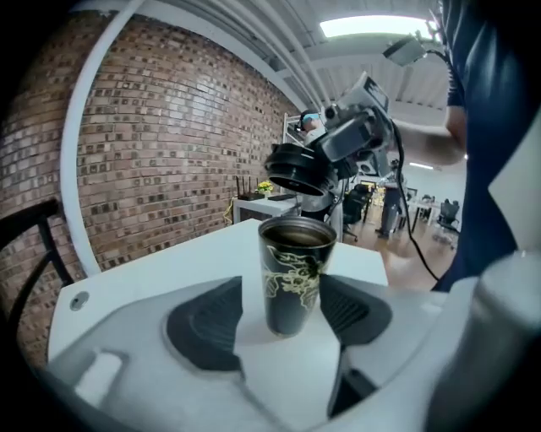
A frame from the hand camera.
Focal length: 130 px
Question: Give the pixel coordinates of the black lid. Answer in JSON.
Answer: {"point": [297, 169]}

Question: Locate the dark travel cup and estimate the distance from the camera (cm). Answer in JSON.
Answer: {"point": [293, 275], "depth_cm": 10.5}

